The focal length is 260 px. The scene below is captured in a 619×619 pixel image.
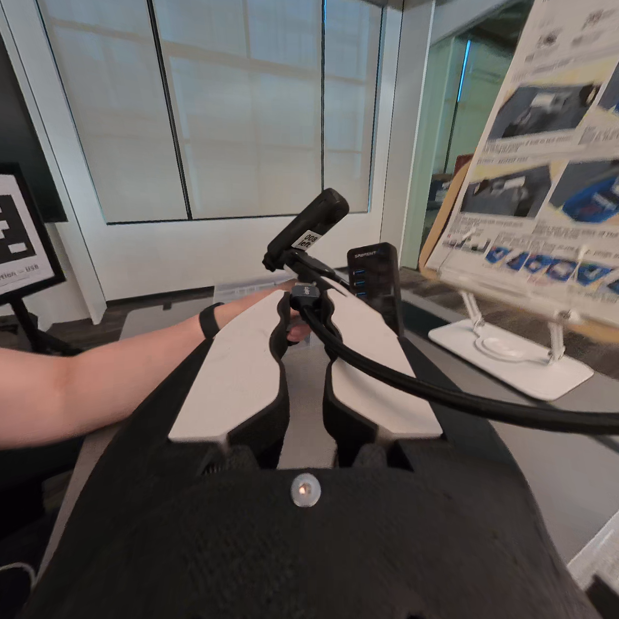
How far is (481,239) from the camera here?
1.452 feet

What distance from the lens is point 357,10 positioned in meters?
2.653

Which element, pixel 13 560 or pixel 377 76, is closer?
pixel 13 560

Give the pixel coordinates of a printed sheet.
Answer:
(535, 151)

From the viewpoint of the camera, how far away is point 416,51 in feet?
8.932

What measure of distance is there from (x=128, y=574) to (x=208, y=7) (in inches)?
134.84

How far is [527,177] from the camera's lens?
395 millimetres

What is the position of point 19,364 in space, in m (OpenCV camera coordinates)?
(-0.332, 0.063, 0.297)

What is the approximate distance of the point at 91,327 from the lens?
214.6 centimetres

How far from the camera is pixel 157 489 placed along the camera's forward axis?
0.054m

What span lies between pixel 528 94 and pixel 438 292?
2.687 meters

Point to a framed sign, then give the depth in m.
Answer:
[20, 231], 0.662 m

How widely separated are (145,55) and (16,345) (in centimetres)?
237.2

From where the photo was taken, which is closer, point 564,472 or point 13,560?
point 564,472

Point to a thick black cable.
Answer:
[434, 389]

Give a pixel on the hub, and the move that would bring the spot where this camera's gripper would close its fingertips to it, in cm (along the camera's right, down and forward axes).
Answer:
(377, 284), offset (7.3, -1.9, 13.1)

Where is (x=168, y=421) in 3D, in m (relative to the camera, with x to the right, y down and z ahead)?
(-0.036, 0.029, 0.067)

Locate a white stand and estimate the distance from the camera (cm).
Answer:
[502,355], 47.6 cm

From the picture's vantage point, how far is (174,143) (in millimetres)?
2378

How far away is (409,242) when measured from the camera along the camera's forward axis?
11.921ft

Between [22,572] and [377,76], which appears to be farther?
[377,76]

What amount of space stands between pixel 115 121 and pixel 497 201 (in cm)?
292.9
